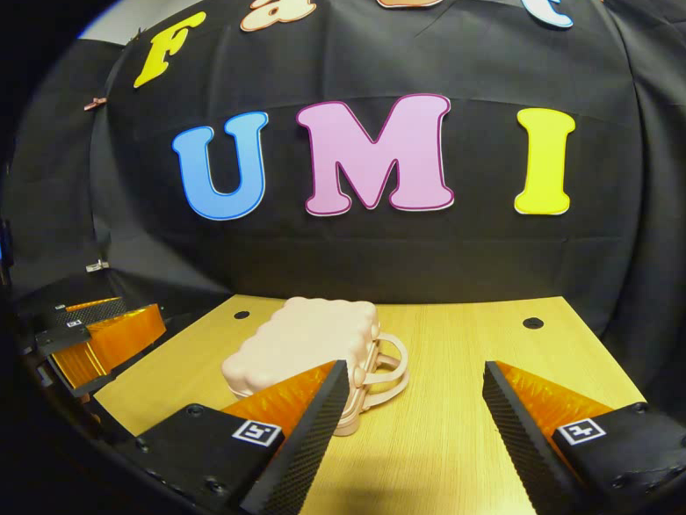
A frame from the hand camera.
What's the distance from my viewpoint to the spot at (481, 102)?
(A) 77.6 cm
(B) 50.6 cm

B

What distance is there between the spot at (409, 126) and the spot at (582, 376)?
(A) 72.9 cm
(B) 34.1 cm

A

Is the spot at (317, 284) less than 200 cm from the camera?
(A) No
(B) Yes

B

